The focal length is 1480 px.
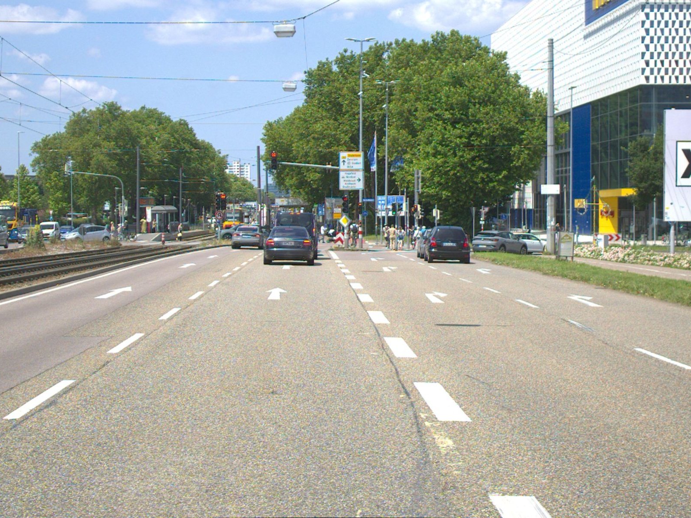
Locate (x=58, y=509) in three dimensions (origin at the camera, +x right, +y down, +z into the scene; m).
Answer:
(-1.53, 1.33, 7.87)

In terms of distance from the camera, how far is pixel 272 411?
1194cm

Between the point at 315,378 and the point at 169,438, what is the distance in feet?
13.7

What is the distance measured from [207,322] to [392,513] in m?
14.6

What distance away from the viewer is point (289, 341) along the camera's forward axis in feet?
62.4

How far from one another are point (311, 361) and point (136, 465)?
7.24m

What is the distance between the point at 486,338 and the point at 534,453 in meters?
10.1

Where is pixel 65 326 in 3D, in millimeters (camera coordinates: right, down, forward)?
(-3995, 956, 21074)

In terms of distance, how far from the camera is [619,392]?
14084 millimetres

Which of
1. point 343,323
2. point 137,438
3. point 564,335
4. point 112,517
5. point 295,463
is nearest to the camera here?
point 112,517

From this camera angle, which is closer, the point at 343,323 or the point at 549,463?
the point at 549,463

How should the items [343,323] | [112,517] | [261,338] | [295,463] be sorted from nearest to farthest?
1. [112,517]
2. [295,463]
3. [261,338]
4. [343,323]

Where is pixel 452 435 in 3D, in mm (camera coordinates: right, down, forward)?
(775, 1265, 10683)

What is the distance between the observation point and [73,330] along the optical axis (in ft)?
65.7

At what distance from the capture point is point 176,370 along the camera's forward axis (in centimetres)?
1521

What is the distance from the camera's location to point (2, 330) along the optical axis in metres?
20.0

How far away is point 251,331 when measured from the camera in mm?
20516

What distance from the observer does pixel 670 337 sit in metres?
21.4

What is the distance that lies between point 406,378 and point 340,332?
609 cm

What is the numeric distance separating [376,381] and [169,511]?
6.68m

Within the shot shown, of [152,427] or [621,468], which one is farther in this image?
[152,427]

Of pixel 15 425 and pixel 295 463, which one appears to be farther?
pixel 15 425

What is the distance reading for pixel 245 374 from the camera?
14.8 metres
